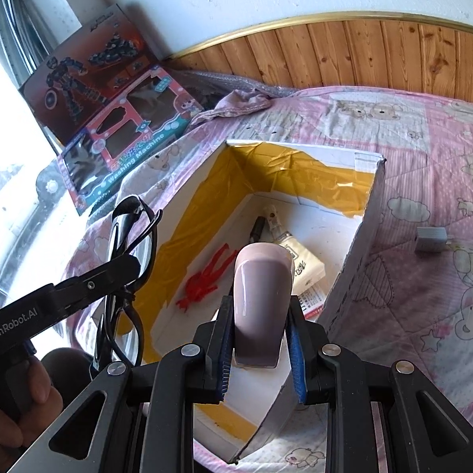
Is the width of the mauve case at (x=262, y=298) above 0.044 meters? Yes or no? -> No
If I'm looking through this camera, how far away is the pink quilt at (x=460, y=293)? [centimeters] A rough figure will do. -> 22 centimeters
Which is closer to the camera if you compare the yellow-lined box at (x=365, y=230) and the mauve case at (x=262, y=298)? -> The mauve case
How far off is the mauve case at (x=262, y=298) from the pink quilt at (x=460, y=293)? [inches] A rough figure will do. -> 11 inches
